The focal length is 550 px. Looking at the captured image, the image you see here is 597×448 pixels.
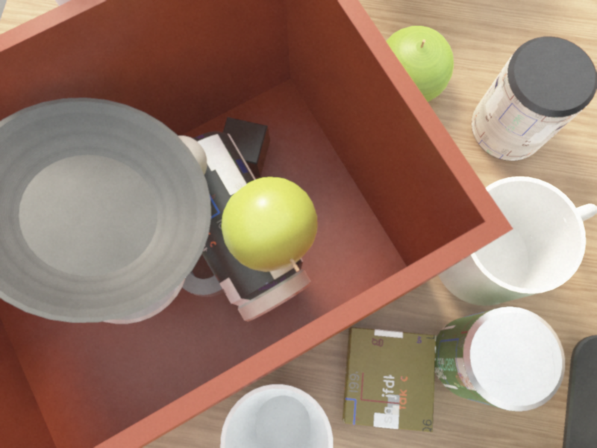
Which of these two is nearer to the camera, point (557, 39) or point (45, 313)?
point (45, 313)

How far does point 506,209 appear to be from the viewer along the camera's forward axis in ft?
1.656

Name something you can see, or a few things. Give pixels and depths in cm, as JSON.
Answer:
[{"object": "box", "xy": [389, 379], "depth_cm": 47.4}, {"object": "cube", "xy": [249, 142], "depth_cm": 51.1}, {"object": "can", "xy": [501, 358], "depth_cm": 39.7}, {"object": "plate", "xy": [95, 210], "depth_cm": 38.1}]

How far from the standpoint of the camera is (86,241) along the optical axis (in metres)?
0.371

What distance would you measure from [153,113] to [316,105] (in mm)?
152

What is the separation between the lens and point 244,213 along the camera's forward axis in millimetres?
378

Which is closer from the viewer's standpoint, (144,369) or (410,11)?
(144,369)

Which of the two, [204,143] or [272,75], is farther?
[272,75]

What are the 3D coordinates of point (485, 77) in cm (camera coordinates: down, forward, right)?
(-15.3, 57.0, 19.5)

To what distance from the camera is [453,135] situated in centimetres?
55.6

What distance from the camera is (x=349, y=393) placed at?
0.472m

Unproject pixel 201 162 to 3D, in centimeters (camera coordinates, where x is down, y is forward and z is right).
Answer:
(-4.6, 41.1, -7.3)

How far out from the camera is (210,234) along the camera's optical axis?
443 millimetres

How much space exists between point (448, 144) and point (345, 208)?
0.729 feet

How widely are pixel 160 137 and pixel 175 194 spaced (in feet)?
0.143

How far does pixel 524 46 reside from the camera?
17.99 inches

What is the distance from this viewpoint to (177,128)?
539mm

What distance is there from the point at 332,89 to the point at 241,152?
10.9 centimetres
